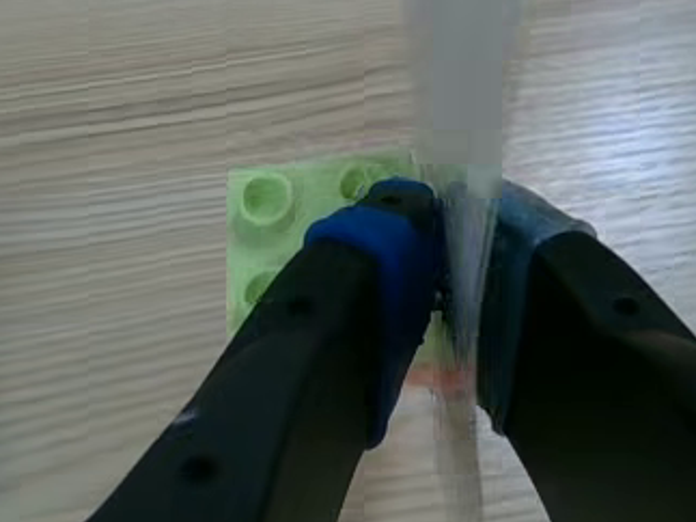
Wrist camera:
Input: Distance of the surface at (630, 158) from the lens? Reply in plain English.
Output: The depth is 21.9 centimetres.
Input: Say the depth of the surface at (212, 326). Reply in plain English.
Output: The depth is 20.5 centimetres.
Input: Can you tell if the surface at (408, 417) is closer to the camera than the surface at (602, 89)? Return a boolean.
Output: true
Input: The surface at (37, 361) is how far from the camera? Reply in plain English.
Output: I'd say 20.3 centimetres.
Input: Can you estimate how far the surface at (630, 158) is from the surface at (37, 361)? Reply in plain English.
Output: It comes to 15.6 centimetres.
